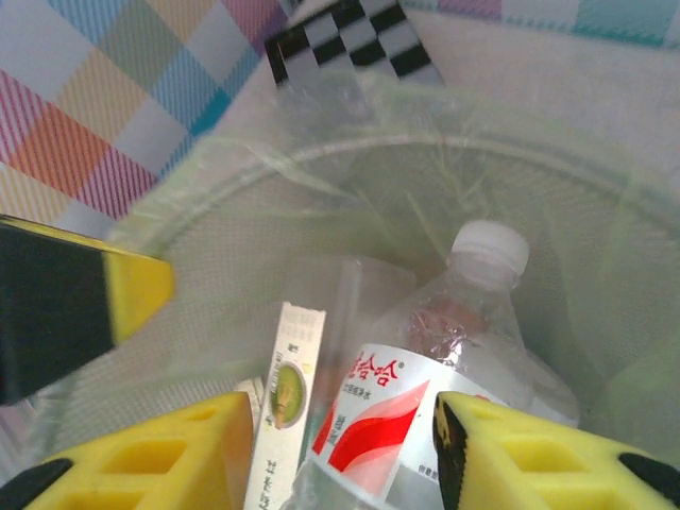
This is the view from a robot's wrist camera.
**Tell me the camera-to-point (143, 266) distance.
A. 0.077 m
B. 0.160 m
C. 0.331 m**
B

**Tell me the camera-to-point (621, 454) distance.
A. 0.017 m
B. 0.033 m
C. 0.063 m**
C

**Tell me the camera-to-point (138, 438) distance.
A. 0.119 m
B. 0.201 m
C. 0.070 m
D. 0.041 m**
C

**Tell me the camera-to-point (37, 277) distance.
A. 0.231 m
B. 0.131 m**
B

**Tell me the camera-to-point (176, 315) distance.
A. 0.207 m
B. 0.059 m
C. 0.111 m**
A

